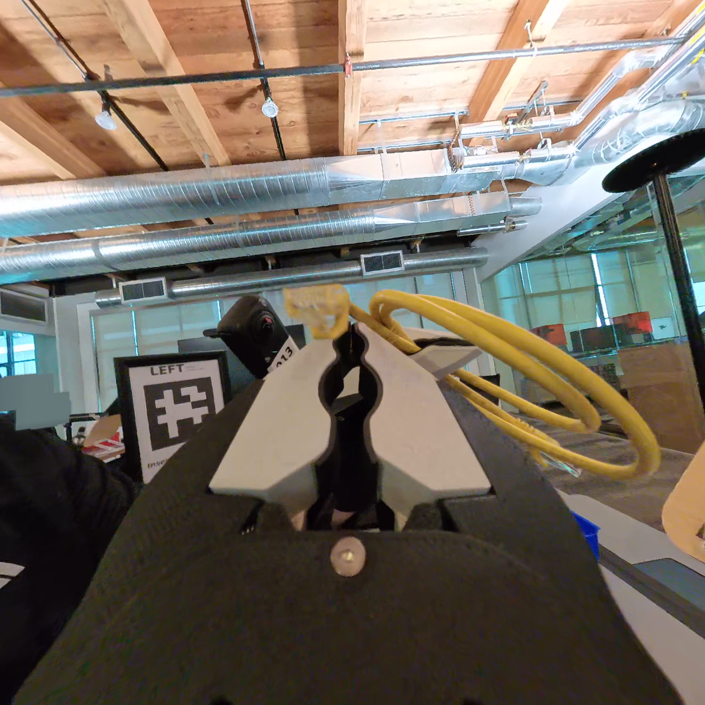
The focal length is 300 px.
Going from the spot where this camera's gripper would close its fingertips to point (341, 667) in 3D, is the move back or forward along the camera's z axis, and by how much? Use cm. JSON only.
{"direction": "back", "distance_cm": 11.4}

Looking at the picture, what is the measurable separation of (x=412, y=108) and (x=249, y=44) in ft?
4.776

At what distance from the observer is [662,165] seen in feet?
4.671

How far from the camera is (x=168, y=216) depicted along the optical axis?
110.25 inches

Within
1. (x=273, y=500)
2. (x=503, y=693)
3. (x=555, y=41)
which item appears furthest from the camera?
(x=555, y=41)

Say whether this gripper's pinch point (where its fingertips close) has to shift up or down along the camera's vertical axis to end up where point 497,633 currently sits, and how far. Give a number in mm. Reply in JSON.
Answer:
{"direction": "down", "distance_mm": 54}

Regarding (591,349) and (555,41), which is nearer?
(555,41)

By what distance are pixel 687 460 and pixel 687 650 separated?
10.353 feet

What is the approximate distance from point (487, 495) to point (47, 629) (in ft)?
1.388

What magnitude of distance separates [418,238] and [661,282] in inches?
147.91

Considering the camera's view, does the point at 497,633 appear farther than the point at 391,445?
No

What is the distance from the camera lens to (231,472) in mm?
67

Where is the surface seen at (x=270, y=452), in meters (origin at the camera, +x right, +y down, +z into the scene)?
(-0.020, 0.024, 0.071)

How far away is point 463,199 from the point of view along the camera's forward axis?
3557mm

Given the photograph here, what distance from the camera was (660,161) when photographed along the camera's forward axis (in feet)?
4.594

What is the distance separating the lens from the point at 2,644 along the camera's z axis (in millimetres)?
237

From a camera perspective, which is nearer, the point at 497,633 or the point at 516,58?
the point at 497,633

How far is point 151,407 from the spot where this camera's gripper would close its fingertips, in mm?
717

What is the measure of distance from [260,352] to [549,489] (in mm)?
202

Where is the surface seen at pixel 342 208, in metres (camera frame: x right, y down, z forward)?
(-0.135, -1.866, 3.820)

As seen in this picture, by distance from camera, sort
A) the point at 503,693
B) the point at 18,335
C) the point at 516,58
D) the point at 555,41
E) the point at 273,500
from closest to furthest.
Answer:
the point at 503,693 < the point at 273,500 < the point at 516,58 < the point at 555,41 < the point at 18,335

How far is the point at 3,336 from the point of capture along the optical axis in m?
4.440

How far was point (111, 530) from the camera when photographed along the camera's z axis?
354 millimetres

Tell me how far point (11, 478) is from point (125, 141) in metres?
3.560

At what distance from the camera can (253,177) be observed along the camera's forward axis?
2605mm

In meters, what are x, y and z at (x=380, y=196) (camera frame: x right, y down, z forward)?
(0.285, -1.581, 2.999)

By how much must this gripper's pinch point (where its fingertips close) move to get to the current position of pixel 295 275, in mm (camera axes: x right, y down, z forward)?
(-920, -1232, 4642)
